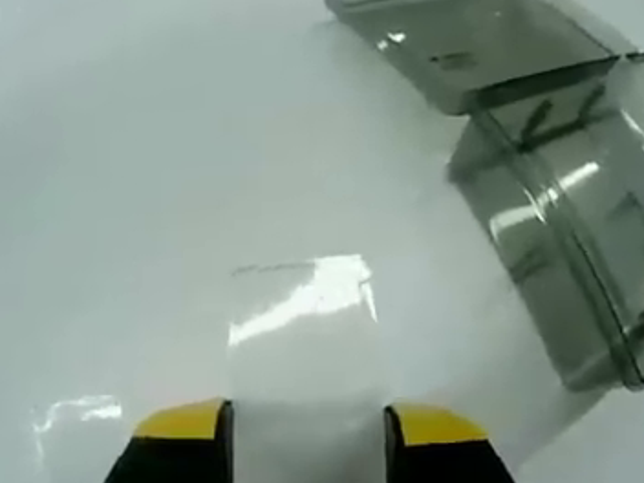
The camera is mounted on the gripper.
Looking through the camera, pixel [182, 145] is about 17.0 centimetres away.
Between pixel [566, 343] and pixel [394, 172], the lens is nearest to pixel [566, 343].
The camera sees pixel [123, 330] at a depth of 13.7 centimetres.
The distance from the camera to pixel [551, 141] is 17.3 centimetres.
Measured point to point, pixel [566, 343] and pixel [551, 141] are 10.5 centimetres apart.
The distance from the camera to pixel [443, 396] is 12.9 centimetres.
